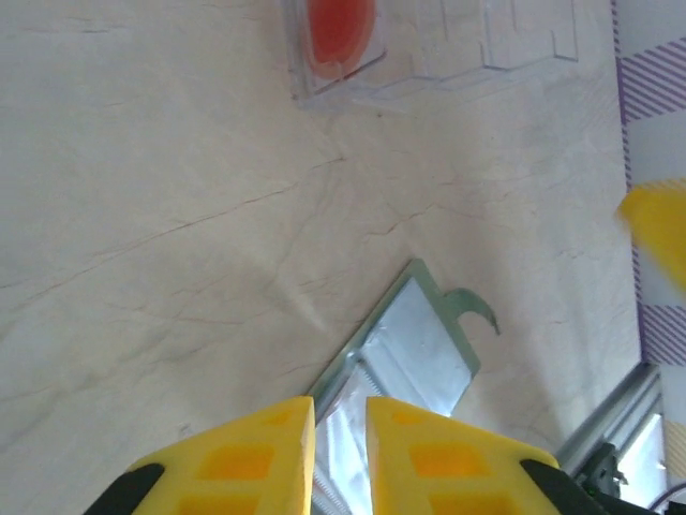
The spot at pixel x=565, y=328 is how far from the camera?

I'd estimate 41.4 centimetres.

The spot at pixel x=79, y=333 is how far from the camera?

I'd estimate 15.4 centimetres.

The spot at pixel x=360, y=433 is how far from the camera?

I'd estimate 23.4 centimetres.

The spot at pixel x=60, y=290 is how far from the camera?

I'd estimate 15.1 centimetres.

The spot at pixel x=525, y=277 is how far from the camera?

I'd estimate 36.5 centimetres.

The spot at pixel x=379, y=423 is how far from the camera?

I'd estimate 7.7 centimetres.

